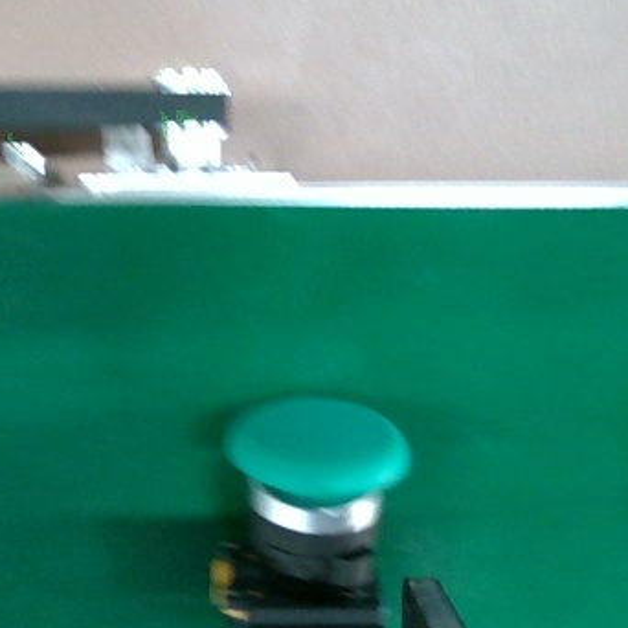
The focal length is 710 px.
> So how far away from us is the green button in this picture?
(A) 162 mm
(B) 453 mm
(C) 271 mm
A
> How far is the green button laterally from where the fingertips are?
(A) right: 29 mm
(B) left: 29 mm
A
> In the image seen by the wrist camera, must the arm shift upward or downward to aim at the green button?
(A) up
(B) down
A
